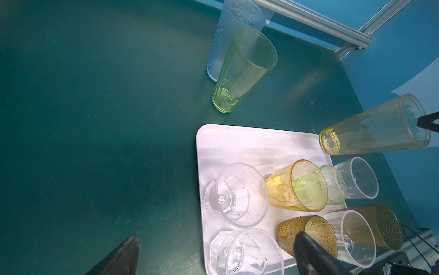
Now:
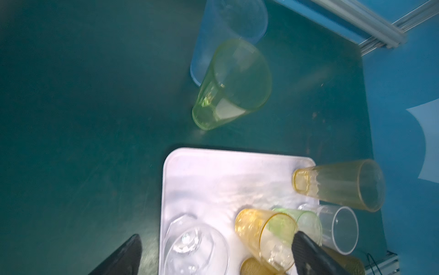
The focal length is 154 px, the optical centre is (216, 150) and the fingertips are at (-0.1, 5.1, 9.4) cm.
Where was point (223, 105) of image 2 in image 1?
[242, 79]
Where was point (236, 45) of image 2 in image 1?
[248, 30]
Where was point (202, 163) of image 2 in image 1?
[226, 138]
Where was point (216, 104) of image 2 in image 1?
[235, 80]
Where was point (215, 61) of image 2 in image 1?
[236, 39]
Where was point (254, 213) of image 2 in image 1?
[277, 180]
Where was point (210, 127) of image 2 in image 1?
[230, 109]
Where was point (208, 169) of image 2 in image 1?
[231, 142]
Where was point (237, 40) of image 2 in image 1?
[248, 27]
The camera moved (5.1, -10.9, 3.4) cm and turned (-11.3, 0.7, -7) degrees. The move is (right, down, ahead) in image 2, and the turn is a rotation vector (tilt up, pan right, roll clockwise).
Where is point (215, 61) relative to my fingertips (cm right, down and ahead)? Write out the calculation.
Match in image 1: (236, 39)
Lens distortion: small, but non-square pixels can throw off triangulation
Estimated depth: about 17.1 cm
Right of the camera: about -0.1 cm
Down from the camera: about -9.3 cm
Offset = (right, down, depth) - fingertips = (-0.1, -9.3, 17.1) - (-0.1, 5.1, 9.4) = (0.0, -14.4, 7.7) cm
If I closed now, would that point be between the fingertips? no
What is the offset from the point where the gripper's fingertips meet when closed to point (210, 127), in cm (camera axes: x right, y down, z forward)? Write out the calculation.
Match in image 1: (230, 109)
Lens distortion: small
With the camera's turn undone = (230, 109) rotated by (11.3, -0.7, 7) degrees = (236, 76)
Disparity in y = 76 - 127 = -51 px
Pixels from centre = 76 - 150 = -74 px
Depth = (focal length * move down - pixels from centre * move ahead) / disparity = (154 * (-10.9) - (-74) * 3.4) / (-51) = (-1678.6 - (-251.6)) / (-51) = -1427 / (-51) = 28.0 cm
Right of the camera: about -1.1 cm
Down from the camera: about -4.0 cm
Offset = (right, down, depth) - fingertips = (-1.1, -4.0, 28.0) - (-0.1, 5.1, 9.4) = (-1.0, -9.1, 18.6) cm
If I closed now, would that point be between the fingertips? no
